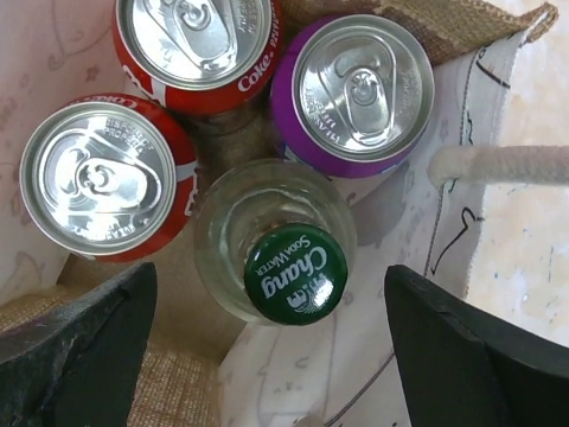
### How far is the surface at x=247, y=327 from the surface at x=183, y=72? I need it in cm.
The distance is about 16.4 centimetres.

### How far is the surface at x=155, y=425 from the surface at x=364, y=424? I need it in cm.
The distance is about 7.9 centimetres.

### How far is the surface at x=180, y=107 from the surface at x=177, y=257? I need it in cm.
The distance is about 12.9 centimetres.

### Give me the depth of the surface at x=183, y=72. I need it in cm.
I'd estimate 16.1 centimetres.

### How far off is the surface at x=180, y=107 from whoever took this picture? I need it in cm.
Somewhere near 17.2 centimetres.

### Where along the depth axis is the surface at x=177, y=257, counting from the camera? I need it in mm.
Its depth is about 279 millimetres.

